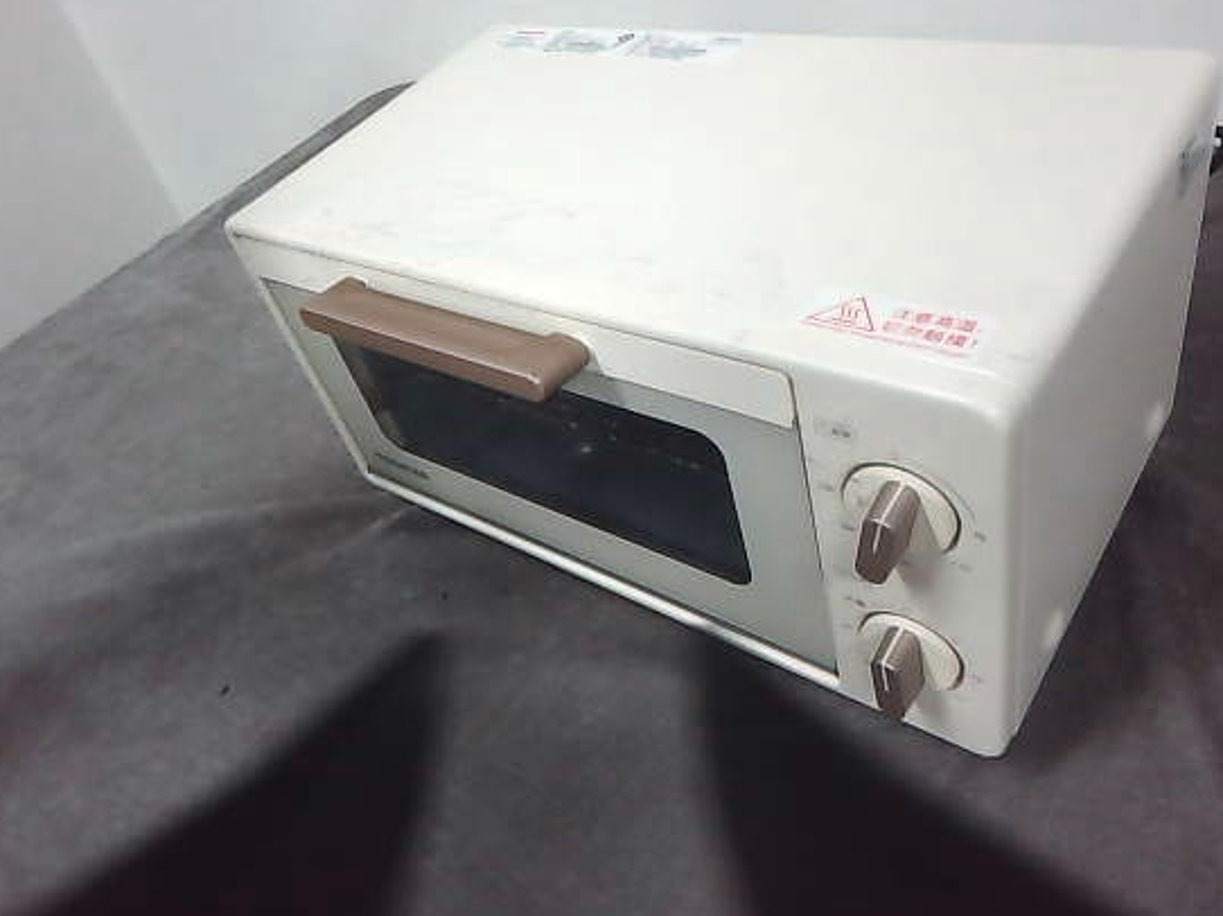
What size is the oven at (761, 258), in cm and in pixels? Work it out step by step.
Actual size ≈ 38.7 cm
Edges: (399, 94), (1155, 437)
Size in pixels = sqrt((1155 - 399)^2 + (437 - 94)^2) = 830 px
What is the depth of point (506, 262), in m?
0.38
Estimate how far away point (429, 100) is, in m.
0.52
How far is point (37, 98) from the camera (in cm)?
146.1
